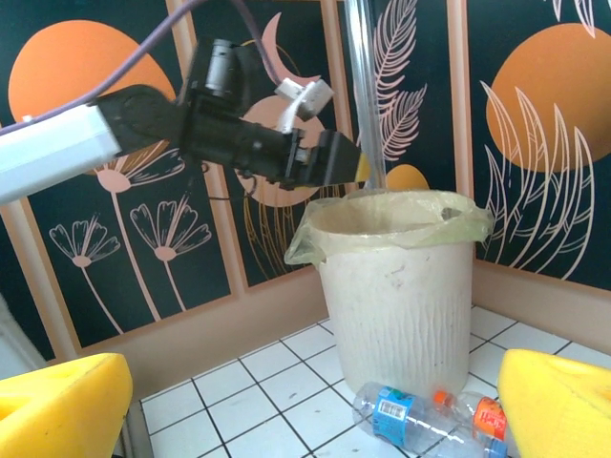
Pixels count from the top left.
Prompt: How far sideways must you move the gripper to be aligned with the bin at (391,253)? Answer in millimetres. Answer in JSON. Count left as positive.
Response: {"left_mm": -109}

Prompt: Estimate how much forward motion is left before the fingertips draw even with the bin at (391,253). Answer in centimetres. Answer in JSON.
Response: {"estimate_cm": 35.8}

